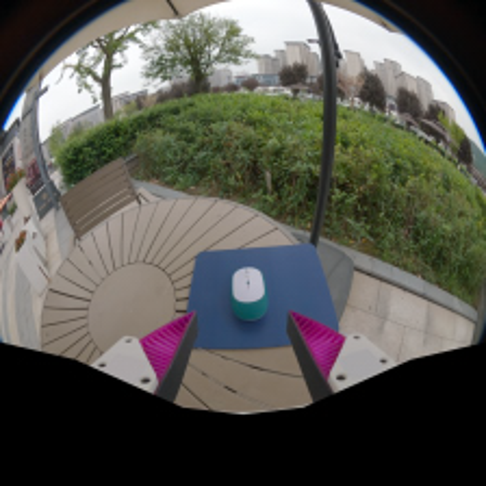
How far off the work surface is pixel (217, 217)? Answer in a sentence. It's 0.000 metres up.
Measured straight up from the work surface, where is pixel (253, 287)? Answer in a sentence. It's 0.036 metres up.
